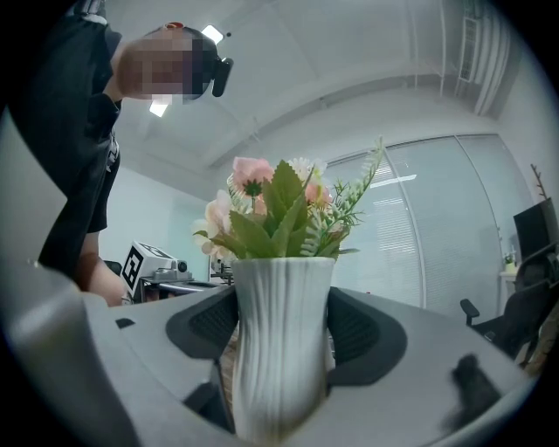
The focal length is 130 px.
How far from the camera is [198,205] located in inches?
99.66

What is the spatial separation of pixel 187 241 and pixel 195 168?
5.385ft

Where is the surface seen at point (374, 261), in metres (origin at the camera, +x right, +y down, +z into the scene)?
(0.886, 0.371, 1.066)

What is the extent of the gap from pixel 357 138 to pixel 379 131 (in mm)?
317

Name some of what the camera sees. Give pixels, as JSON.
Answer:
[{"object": "white ribbed vase", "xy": [282, 340]}]

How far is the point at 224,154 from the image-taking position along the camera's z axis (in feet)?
8.704

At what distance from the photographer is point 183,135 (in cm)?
199.2

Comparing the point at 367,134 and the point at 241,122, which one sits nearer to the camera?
the point at 367,134

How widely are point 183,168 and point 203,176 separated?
502 millimetres

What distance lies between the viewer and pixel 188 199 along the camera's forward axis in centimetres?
237.3

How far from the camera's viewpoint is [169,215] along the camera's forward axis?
2.033 m

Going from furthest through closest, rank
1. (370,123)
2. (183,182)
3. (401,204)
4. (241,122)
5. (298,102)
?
(183,182) → (241,122) → (298,102) → (370,123) → (401,204)

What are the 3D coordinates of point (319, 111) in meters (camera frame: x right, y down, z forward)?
(0.679, -1.944, 1.857)

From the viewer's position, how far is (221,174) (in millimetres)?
2930

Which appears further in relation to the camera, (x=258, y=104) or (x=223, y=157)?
(x=223, y=157)

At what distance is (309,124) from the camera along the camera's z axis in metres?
1.895

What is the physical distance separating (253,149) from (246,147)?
242 millimetres

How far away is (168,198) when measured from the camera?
6.695 ft
